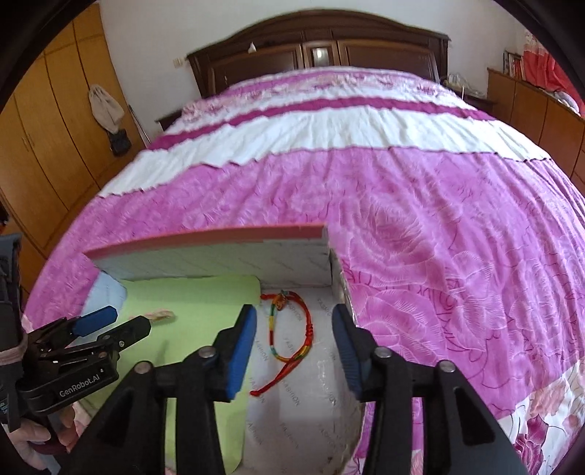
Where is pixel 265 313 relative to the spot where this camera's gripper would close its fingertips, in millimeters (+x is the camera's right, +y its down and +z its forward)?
(-24, 14, 57)

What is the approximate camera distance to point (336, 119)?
468mm

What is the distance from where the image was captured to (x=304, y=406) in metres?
0.13

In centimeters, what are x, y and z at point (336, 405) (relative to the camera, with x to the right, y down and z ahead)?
(3.0, 10.6, 12.8)

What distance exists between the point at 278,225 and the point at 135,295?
0.706 ft

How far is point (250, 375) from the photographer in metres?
0.15

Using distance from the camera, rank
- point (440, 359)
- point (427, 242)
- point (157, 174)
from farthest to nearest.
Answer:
point (157, 174)
point (427, 242)
point (440, 359)

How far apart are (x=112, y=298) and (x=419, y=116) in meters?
0.77

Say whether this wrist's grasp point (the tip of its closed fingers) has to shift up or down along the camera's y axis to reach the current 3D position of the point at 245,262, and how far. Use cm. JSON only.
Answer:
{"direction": "up", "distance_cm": 3.0}

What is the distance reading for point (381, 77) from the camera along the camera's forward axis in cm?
86.2

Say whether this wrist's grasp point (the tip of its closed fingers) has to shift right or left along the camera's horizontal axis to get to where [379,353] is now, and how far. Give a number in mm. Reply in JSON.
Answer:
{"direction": "right", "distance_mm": 32}

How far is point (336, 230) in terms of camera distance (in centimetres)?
22.7

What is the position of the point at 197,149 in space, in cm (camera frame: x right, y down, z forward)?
(-24.8, -27.2, 49.9)

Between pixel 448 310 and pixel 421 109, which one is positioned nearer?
pixel 448 310

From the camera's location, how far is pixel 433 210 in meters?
0.22

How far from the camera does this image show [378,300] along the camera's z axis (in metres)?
0.17

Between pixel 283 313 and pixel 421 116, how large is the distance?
635 millimetres

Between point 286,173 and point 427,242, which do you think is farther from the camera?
point 286,173

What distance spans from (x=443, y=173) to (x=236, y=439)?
406 mm

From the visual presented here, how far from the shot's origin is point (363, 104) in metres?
0.54

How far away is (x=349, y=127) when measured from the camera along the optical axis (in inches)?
16.62

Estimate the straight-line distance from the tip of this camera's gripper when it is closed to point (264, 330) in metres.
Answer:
0.06

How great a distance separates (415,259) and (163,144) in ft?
2.87

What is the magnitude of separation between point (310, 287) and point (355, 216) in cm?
9.5

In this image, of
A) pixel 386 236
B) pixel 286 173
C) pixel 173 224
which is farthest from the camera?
pixel 286 173

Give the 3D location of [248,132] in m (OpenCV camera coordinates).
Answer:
(-0.105, -0.286, 0.467)

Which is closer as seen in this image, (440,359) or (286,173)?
(440,359)
